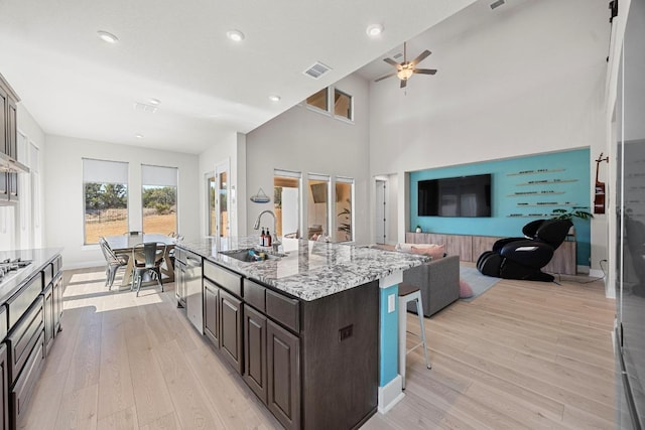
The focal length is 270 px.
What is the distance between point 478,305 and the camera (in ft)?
11.8

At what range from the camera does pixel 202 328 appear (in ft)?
8.54

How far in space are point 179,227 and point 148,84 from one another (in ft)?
15.3

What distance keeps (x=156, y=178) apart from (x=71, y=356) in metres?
5.41

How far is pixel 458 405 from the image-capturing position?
5.90 feet

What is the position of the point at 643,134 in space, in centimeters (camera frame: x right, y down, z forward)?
(92, -23, 78)

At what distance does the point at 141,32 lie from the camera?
2416 millimetres

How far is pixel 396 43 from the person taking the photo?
2664 millimetres

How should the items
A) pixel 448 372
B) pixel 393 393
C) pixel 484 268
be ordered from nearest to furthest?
1. pixel 393 393
2. pixel 448 372
3. pixel 484 268

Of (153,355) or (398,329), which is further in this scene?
(153,355)

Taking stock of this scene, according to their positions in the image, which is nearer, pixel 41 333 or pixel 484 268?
pixel 41 333

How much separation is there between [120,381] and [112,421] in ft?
1.56

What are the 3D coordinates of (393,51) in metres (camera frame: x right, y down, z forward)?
(1.89, -4.34, 7.20)

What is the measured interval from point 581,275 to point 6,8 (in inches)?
329

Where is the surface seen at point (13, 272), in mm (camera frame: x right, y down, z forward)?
(-2116, 393, 1855)

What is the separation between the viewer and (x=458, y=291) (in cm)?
376

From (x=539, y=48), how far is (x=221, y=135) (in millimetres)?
6751

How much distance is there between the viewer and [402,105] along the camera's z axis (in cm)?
780

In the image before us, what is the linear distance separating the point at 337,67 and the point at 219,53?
1266 mm

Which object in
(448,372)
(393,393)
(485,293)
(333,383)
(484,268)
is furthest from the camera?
(484,268)

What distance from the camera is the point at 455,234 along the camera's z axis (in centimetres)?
707

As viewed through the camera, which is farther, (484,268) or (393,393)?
(484,268)

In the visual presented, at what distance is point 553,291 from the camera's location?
4.18 meters
